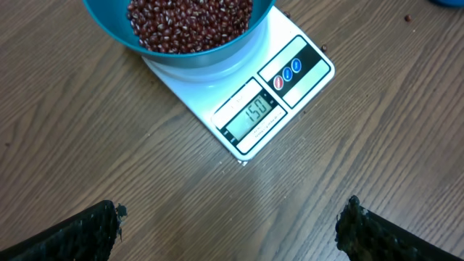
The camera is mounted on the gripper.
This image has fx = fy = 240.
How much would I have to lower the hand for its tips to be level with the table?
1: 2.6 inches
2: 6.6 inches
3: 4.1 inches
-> 2
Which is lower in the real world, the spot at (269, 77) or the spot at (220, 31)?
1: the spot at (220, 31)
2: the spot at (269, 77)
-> 2
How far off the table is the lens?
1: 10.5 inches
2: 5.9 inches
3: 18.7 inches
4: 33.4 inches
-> 1
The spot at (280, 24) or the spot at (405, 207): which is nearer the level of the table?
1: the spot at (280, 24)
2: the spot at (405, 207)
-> 2
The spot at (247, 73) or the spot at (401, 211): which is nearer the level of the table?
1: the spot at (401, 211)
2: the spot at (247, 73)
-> 1
